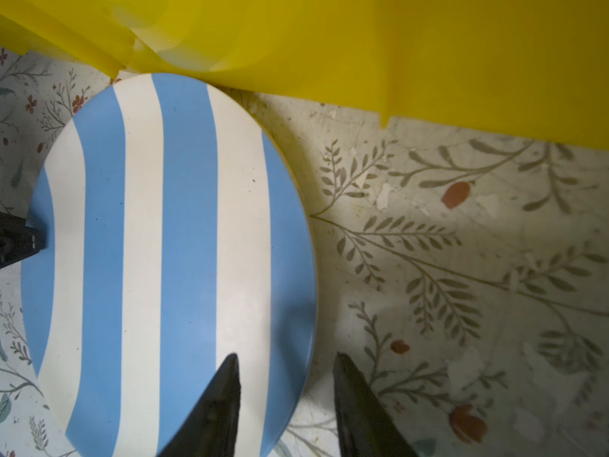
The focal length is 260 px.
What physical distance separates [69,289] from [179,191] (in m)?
0.10

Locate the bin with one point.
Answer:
(490,59)

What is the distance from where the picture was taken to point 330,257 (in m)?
0.12

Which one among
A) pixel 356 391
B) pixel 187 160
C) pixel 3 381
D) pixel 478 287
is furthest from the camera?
pixel 3 381

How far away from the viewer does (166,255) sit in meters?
0.13

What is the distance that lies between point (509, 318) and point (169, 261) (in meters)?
0.15

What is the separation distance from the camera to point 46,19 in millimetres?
100

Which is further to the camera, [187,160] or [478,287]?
[187,160]

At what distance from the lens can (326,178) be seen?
0.381 ft

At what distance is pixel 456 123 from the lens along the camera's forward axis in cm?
10.0

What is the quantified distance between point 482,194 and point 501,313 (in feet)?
0.13

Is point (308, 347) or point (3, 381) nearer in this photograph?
point (308, 347)

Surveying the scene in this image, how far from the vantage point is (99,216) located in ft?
0.48

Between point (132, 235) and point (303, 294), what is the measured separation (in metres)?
0.10

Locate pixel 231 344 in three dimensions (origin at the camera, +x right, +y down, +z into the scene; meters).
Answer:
(-0.035, 0.051, 0.120)

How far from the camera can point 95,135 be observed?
14.4cm

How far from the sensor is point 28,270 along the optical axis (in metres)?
0.16

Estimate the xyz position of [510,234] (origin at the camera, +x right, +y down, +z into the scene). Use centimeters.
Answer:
(7.4, 0.2, 9.7)
